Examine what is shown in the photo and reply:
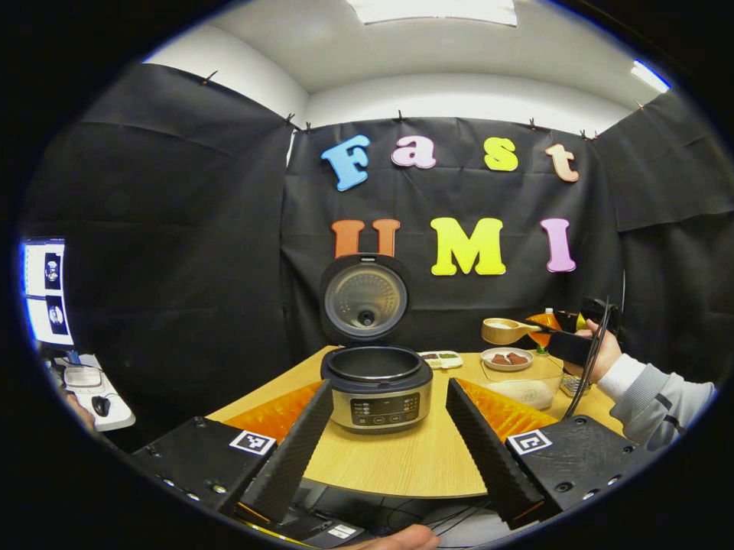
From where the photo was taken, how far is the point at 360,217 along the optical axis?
113.4 centimetres

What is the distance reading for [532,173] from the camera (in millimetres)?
941

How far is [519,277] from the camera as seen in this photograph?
947 millimetres

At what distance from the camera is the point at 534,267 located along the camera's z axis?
36.50 inches

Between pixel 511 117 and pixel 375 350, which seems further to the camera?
pixel 511 117

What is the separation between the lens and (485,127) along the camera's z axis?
0.990 m

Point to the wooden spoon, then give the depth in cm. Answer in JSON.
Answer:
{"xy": [508, 330], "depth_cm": 37.2}

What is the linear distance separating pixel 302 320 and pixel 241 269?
40.5cm

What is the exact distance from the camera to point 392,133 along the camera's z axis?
111.2cm

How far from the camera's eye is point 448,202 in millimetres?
1054

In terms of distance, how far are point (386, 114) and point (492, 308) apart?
1.388 metres

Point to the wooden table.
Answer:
[399, 466]

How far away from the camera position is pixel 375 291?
565 millimetres

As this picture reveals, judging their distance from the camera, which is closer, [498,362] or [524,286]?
[498,362]

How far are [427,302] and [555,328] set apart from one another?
2.369ft

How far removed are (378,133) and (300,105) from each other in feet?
2.588

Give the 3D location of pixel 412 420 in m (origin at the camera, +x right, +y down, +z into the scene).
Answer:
(0.074, 0.304, 0.367)

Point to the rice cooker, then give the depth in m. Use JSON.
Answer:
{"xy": [378, 386], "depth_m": 0.368}

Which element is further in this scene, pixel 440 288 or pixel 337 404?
pixel 440 288

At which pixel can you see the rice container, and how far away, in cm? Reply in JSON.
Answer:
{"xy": [524, 382], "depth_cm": 43.8}

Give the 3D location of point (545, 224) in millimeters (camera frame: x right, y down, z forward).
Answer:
(841, -280, 911)
